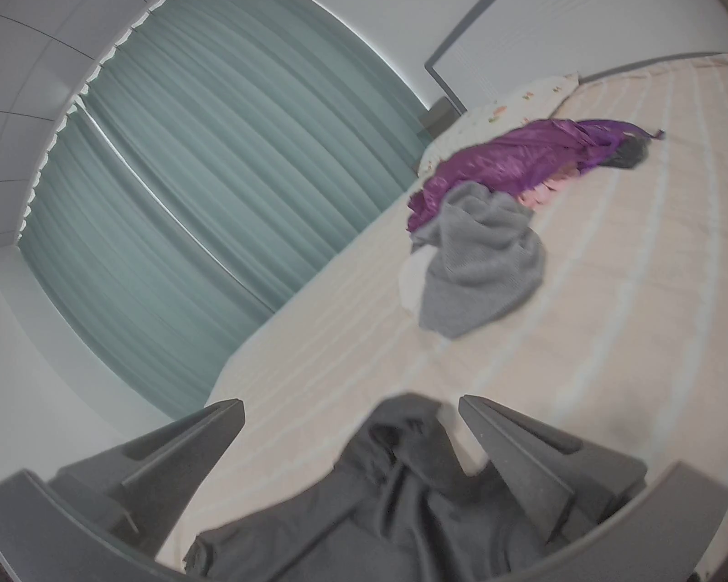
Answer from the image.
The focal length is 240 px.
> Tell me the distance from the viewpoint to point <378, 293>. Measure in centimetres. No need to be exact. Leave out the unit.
51
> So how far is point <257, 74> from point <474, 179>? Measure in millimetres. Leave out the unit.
1590
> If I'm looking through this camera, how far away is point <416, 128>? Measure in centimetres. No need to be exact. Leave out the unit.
135
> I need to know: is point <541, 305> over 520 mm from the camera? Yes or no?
No.
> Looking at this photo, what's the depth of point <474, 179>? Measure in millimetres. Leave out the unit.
307
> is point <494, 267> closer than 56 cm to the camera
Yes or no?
Yes.
